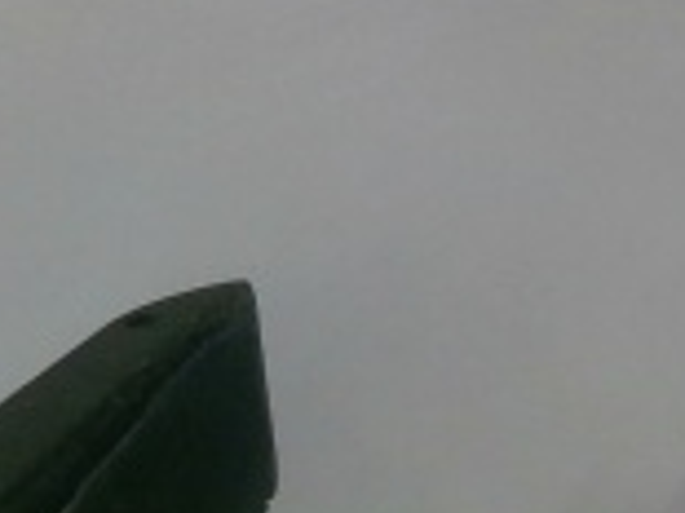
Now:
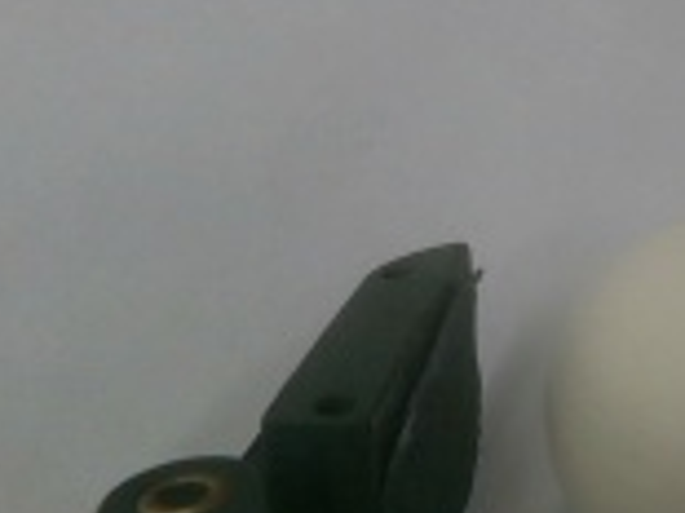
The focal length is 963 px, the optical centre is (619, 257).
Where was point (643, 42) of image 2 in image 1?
out of view
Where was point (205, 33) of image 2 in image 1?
[535, 201]
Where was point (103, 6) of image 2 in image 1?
[465, 175]
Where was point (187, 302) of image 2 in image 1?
[525, 382]
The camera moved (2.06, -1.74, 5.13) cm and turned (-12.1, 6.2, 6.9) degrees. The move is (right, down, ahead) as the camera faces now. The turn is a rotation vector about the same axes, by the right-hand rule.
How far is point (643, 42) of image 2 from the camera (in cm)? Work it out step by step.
In image 1: out of view, so can't triangulate
Depth by eye ~ 16.3 cm
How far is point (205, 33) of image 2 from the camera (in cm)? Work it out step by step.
In image 1: (535, 201)
Lens distortion: small
Without the rotation = (535, 201) rotated by (12.1, -6.2, -6.9) degrees = (404, 7)
Parallax in x = 404 - 205 = 199 px
Pixels from centre = 404 - 619 = -215 px
Depth = (focal length * move right - pixels from centre * move ahead) / parallax = (963 * 2.06 - (-215) * 5.13) / 199 = (1983.78 - (-1102.95)) / 199 = 3086.73 / 199 = 15.5 cm
